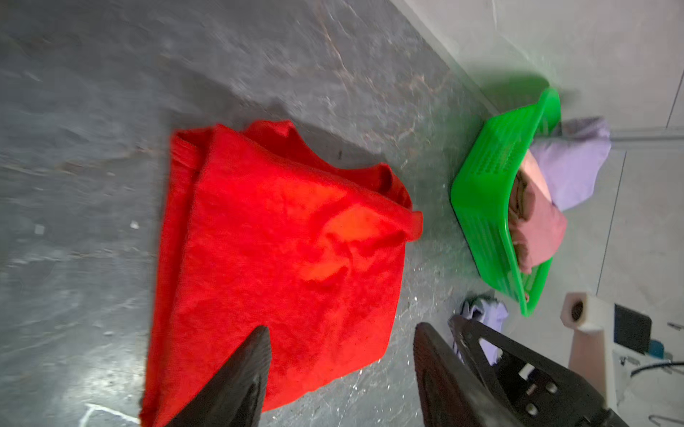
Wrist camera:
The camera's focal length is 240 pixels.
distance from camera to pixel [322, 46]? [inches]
8.6 inches.
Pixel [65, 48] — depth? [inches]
5.0 inches.
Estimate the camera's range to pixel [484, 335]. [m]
0.202 meters.
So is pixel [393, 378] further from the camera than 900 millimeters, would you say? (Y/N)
N.
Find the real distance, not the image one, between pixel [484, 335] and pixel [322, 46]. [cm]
27.4 centimeters.
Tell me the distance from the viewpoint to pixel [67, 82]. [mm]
130 millimeters.
